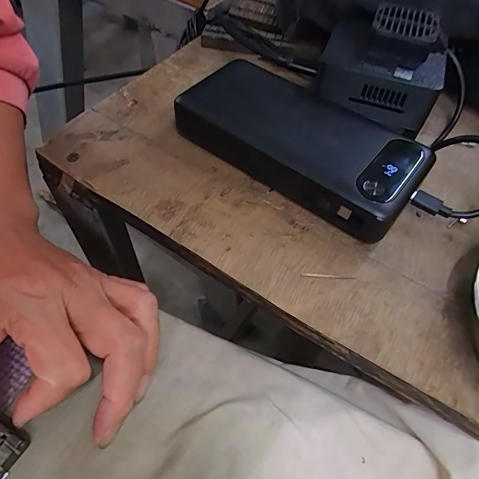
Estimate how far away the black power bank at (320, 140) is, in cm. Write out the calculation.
Edge pixels: (200, 80), (408, 202)
Actual size ~ 15.3 cm
Size in the image = sqrt((408 - 200)**2 + (202 - 80)**2) = 241 px
Focal length ~ 390 px
Distance = focal length * actual size / size in the image = 390 * 15.3 / 241 = 24.8 cm
